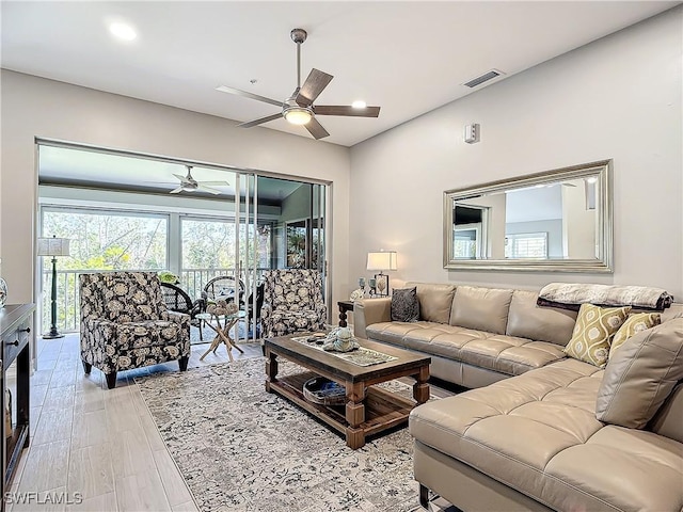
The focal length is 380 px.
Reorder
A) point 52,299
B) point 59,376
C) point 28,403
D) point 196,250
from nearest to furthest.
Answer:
point 28,403 < point 59,376 < point 52,299 < point 196,250

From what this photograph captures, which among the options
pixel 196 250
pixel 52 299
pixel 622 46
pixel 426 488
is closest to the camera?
pixel 426 488

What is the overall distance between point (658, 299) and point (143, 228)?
26.5 ft

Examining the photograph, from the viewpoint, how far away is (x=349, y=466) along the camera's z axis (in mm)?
2123

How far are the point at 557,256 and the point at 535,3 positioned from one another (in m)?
2.04

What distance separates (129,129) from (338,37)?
2.63 m

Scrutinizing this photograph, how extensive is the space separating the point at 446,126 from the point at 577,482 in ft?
13.0

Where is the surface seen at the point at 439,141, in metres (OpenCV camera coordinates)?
(1.17, -1.38, 4.55)

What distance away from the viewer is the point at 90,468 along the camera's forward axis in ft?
6.86

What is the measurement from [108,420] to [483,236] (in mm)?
3775

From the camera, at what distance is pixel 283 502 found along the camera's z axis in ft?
5.97

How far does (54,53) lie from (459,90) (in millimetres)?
3863

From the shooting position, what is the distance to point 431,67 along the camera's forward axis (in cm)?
359

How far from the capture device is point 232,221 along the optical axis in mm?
8852

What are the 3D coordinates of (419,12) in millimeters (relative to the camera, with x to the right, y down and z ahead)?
(575, -1789, 2779)

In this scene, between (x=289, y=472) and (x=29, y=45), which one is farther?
(x=29, y=45)

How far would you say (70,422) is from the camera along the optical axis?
2650 mm

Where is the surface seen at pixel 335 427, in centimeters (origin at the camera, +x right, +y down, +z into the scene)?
(-4, 110, 243)

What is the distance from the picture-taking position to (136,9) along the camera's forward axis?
273 centimetres

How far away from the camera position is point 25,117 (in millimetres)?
3701

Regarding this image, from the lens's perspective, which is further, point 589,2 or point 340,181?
point 340,181

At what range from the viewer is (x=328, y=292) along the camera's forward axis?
591 centimetres

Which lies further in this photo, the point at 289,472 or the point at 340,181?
the point at 340,181
